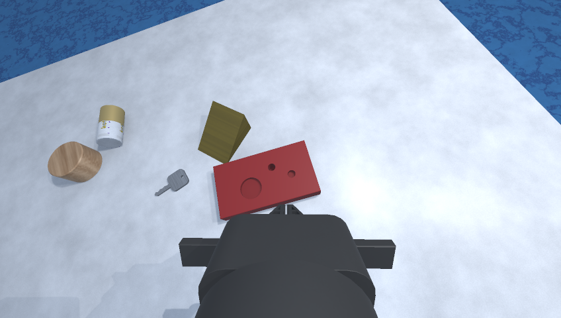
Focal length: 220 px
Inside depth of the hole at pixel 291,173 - 0.5 cm
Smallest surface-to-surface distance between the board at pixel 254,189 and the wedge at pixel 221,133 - 0.5 cm
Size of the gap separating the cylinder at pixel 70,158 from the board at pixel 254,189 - 19.6 cm
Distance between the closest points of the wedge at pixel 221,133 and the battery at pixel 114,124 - 12.5 cm
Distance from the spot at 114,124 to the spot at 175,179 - 13.8 cm
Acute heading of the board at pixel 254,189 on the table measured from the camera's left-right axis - 14°
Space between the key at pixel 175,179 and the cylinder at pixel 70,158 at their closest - 11.4 cm
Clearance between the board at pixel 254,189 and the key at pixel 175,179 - 4.5 cm
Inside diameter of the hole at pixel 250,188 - 2.8 cm
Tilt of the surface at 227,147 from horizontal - 29°
